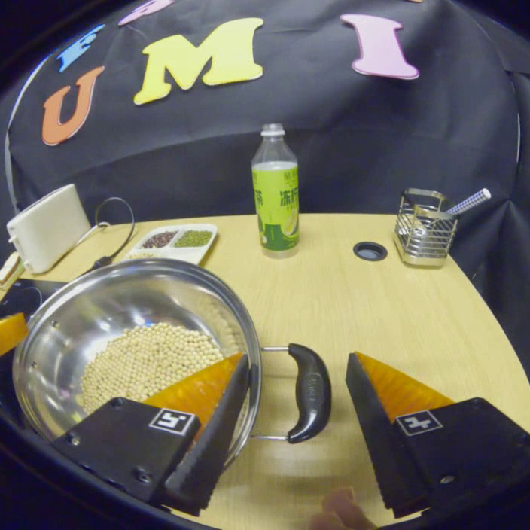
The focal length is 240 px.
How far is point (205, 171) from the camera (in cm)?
54.1
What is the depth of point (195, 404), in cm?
8.5
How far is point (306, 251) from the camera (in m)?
0.38
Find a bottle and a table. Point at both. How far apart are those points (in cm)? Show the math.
Bottle: pixel (274, 191), depth ≈ 30.2 cm
Table: pixel (370, 319), depth ≈ 26.1 cm
Offset in the image plane ≈ 21.2 cm
Depth offset = 30.2 - 26.1 = 4.1 cm
Distance = sqrt(offset in the image plane^2 + depth offset^2) = sqrt(21.2^2 + 4.1^2) = 21.6 cm
